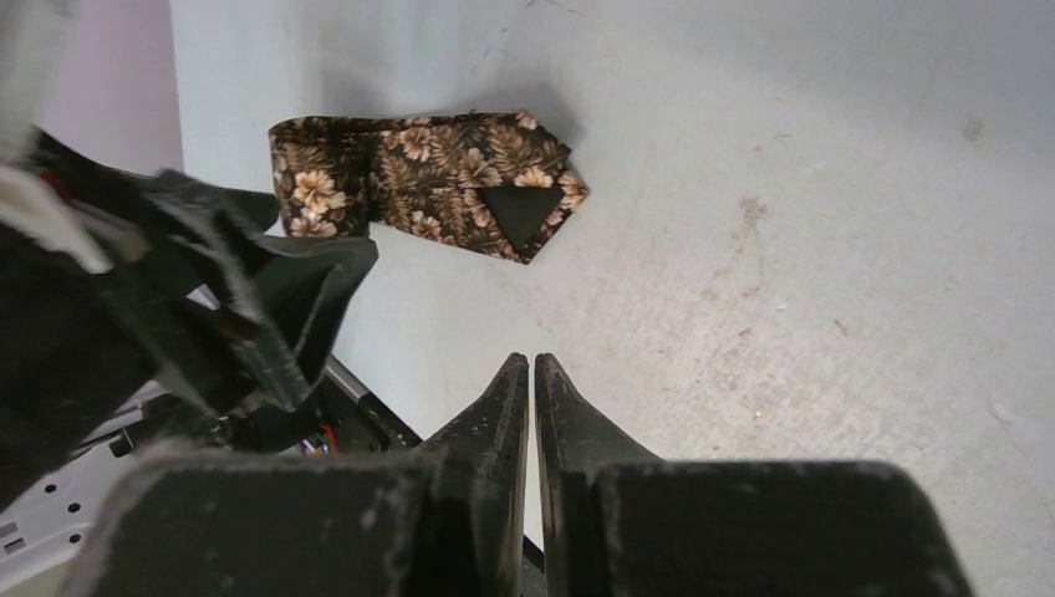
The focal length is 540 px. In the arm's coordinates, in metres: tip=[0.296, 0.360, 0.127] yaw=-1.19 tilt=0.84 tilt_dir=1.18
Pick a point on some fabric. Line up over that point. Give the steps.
Fabric: at (463, 179)
Going straight down, the gripper lands at: (696, 270)
Error right in the picture ~ -0.125 m
Error up in the picture ~ 0.033 m
Picture right, in the arm's axes = (cos(yaw), sin(yaw)) = (cos(-1.19), sin(-1.19)) = (0.372, -0.928)
Picture up, in the arm's axes = (-sin(yaw), cos(yaw)) = (0.928, 0.372)
Move = error right * picture right + error up * picture up = -0.125 * (0.372, -0.928) + 0.033 * (0.928, 0.372) = (-0.016, 0.128) m
Goal = tip + move = (0.296, 0.360) + (-0.016, 0.128) = (0.280, 0.488) m
Length of the move = sqrt((-0.016)**2 + 0.128**2) = 0.129 m
Lined up before moving (within 0.02 m)? 0.129 >= 0.02, so no
